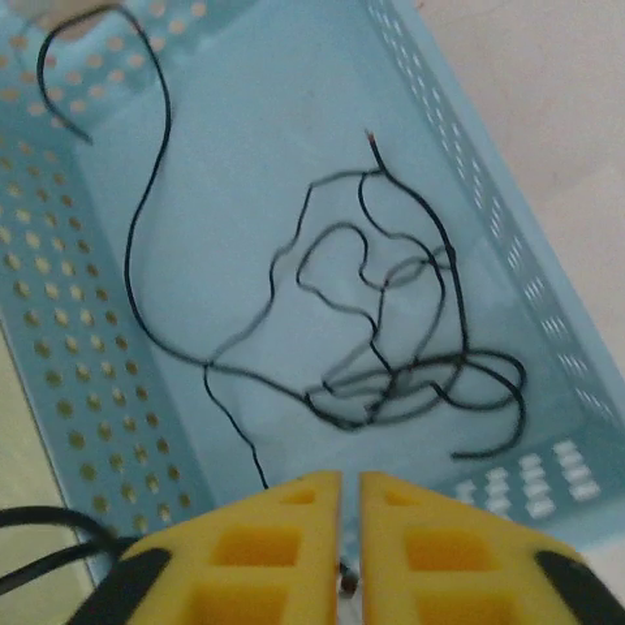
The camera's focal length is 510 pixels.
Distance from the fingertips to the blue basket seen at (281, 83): 23.5 cm.
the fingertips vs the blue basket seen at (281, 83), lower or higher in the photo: Lower.
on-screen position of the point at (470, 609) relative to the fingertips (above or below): Below.
